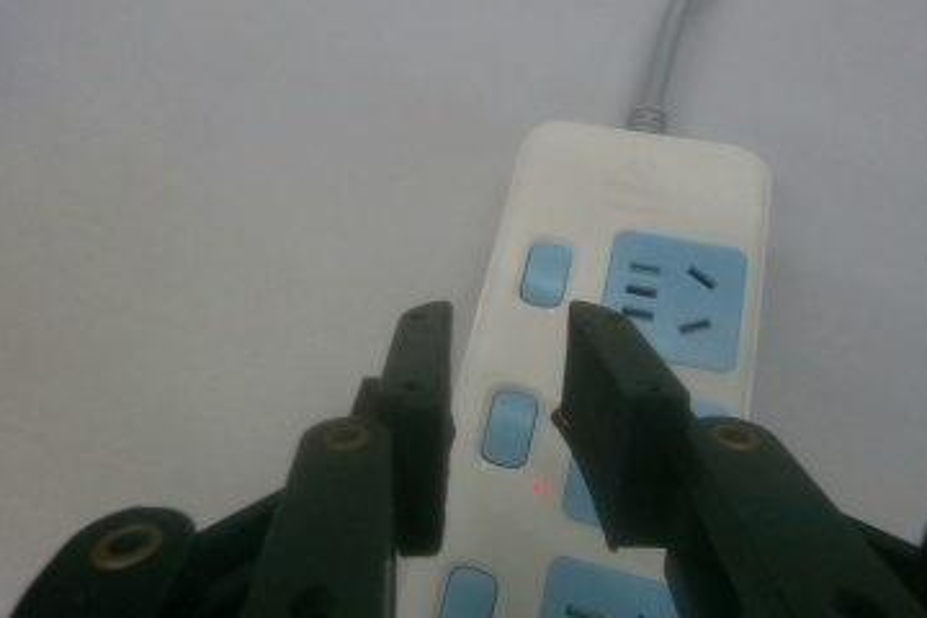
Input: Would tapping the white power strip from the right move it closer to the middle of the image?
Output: yes
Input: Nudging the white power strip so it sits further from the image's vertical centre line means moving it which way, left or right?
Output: right
